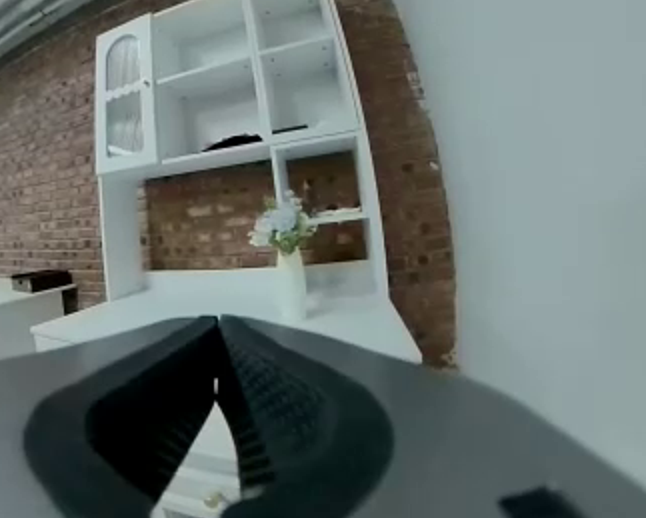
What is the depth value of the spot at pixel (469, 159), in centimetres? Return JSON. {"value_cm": 92.1}
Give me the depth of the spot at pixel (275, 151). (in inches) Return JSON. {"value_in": 34.7}
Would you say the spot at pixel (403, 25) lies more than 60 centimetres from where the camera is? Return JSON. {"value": true}
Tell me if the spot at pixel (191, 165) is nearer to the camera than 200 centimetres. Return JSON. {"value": true}
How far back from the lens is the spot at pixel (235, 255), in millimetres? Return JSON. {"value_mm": 1235}
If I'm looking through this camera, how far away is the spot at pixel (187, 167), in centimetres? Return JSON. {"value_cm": 101.7}
